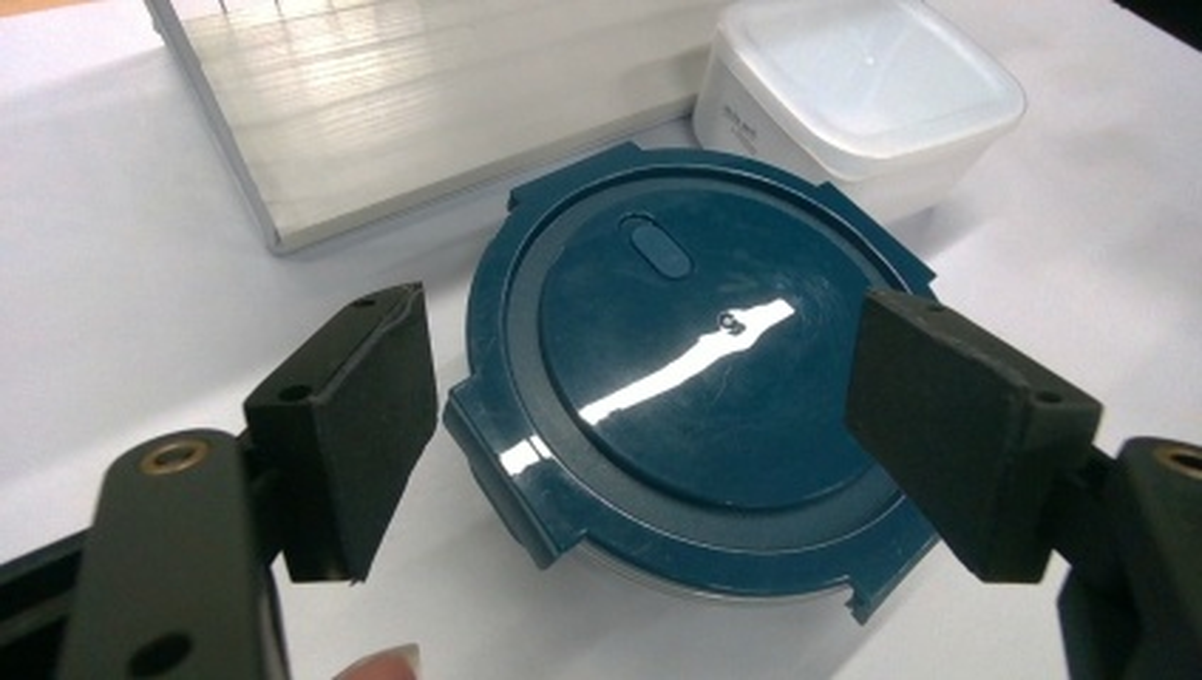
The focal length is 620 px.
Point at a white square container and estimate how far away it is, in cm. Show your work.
Pixel: (854, 92)
Edge pixels: (717, 34), (983, 147)
Apparent size = sqrt((983 - 717)^2 + (147 - 34)^2) = 289 px
Actual size ≈ 12.4 cm
Distance from the camera = focal length * actual size / apparent size = 620 * 12.4 / 289 = 26.6 cm
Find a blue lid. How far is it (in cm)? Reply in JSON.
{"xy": [678, 273], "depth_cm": 18.0}
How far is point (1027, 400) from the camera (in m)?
0.072
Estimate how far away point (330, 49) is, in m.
0.300
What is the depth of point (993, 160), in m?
0.353
